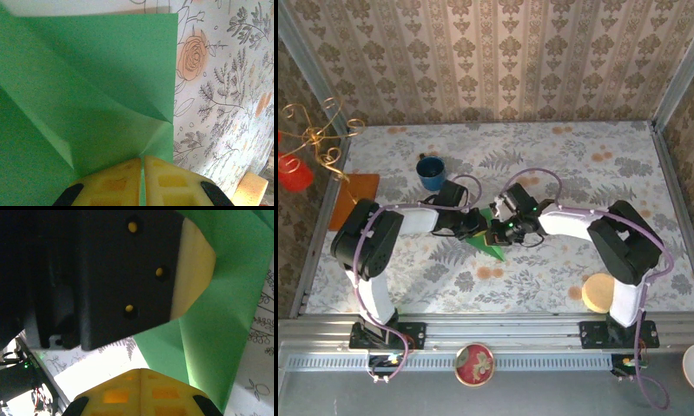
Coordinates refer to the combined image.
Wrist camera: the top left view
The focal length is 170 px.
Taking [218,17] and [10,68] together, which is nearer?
[10,68]

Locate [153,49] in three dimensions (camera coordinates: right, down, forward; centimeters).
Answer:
(0.7, -2.4, 7.4)

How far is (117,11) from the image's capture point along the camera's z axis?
0.06 meters

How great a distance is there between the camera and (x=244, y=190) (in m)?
0.32

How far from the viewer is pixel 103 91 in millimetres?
66

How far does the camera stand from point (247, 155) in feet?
0.98

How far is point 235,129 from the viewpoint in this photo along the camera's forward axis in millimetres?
200

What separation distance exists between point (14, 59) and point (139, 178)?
61 millimetres

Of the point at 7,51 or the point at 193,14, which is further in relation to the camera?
the point at 193,14

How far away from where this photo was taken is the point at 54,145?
61mm

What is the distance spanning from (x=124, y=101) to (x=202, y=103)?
0.241 ft

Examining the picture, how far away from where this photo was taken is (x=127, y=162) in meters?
0.08

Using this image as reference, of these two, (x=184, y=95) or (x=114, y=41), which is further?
(x=184, y=95)

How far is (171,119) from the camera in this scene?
0.10m

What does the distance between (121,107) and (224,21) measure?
0.09m

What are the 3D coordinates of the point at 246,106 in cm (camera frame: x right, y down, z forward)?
(13.2, 0.4, 20.3)
